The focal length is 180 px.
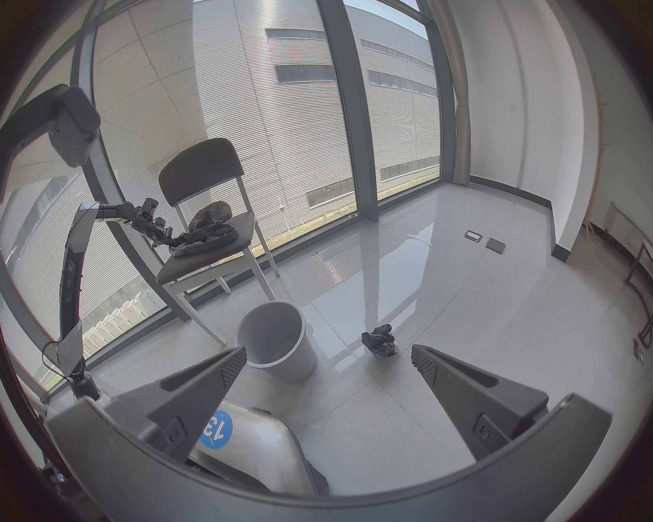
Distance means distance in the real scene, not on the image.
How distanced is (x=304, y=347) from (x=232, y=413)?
0.261m

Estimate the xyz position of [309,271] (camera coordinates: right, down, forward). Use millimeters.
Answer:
(-98, 52, 1052)

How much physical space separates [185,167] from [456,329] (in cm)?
132.4

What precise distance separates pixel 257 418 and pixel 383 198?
1.729m

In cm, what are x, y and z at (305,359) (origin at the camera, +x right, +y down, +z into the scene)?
(-6.4, 29.9, 50.0)

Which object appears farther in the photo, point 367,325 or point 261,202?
point 261,202

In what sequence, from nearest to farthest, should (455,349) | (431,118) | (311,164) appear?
(455,349) → (311,164) → (431,118)

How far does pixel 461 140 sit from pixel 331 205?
1.801 metres

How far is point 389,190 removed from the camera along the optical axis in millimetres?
1562

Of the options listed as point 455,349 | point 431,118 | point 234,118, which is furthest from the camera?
point 431,118

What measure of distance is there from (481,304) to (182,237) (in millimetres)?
1258

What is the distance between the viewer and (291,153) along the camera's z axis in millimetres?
979

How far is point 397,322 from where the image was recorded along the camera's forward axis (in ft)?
2.239

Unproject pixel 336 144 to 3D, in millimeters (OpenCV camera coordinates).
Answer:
(74, -822, 1088)

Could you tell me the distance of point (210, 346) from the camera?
72.4 cm

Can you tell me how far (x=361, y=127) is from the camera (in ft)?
3.143

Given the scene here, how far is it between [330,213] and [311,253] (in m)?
0.372

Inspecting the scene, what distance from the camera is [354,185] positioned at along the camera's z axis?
1.313 meters

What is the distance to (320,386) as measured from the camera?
55.3 centimetres

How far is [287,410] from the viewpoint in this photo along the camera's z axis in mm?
496

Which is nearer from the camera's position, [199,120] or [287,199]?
[199,120]

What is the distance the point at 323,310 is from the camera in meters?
0.815
